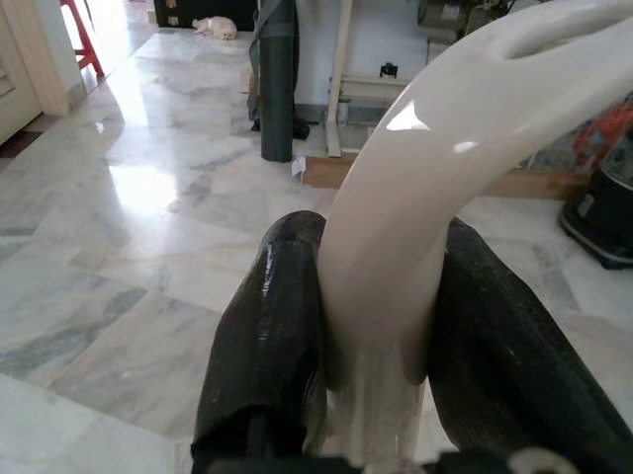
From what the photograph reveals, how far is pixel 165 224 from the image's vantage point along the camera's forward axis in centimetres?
123.5

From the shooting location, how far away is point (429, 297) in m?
0.064

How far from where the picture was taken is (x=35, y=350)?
876mm

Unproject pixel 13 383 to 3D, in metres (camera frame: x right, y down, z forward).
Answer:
(-0.628, 0.316, 0.822)

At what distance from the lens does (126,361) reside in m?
0.871

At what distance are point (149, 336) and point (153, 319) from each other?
4.8cm

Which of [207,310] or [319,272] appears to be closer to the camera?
[319,272]

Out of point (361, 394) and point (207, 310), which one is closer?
point (361, 394)

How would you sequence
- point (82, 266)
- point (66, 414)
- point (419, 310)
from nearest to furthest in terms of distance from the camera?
point (419, 310) → point (66, 414) → point (82, 266)

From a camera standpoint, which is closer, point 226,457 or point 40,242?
point 226,457

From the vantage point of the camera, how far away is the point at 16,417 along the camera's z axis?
77.6 cm

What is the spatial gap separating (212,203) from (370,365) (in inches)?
52.14

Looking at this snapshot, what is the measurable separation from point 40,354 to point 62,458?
0.820ft

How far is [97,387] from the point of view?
826 millimetres

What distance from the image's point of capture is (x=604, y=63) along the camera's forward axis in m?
0.074

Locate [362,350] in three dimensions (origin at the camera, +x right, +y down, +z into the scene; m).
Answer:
(0.008, 0.020, 0.068)

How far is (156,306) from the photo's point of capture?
3.235ft

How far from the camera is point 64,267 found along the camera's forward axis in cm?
106.5

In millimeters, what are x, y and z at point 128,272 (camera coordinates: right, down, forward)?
(-510, 111, 1069)

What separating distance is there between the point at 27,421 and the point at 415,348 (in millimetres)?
975

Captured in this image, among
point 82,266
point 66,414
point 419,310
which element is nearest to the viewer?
point 419,310

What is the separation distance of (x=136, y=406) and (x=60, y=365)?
0.670 ft
